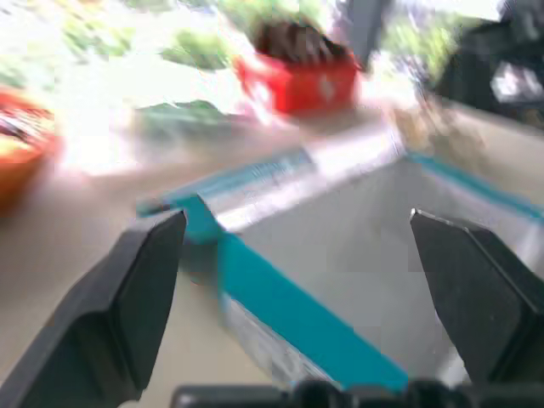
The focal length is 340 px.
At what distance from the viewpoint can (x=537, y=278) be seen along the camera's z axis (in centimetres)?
6.3

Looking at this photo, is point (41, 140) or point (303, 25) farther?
point (303, 25)

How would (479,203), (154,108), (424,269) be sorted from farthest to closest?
(154,108), (479,203), (424,269)

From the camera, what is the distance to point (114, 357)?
2.51 inches

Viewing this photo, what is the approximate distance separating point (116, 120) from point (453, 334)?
41.3 centimetres

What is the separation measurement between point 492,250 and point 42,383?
0.278ft

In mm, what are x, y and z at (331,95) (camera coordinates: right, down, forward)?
(110, -202, 613)

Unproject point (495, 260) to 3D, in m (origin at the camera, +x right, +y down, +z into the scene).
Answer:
(0.044, 0.011, 0.065)

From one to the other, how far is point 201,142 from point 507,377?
0.42 meters

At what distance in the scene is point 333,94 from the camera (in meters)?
0.61

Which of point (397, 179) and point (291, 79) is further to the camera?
point (291, 79)

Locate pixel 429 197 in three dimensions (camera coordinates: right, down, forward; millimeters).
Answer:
(142, -7, 300)

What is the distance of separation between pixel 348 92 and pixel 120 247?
2.085 feet

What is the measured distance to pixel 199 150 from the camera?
16.96 inches

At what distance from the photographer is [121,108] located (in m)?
0.40

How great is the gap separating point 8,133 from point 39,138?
45 millimetres

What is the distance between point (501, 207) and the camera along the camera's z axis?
0.900 feet

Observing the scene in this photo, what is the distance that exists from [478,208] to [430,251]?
0.24 m

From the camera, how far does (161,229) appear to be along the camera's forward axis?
0.265ft

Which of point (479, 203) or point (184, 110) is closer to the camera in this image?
point (479, 203)

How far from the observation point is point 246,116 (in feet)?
1.50

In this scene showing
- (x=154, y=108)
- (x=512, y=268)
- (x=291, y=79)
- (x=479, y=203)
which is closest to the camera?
(x=512, y=268)

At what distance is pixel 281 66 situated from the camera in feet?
1.76
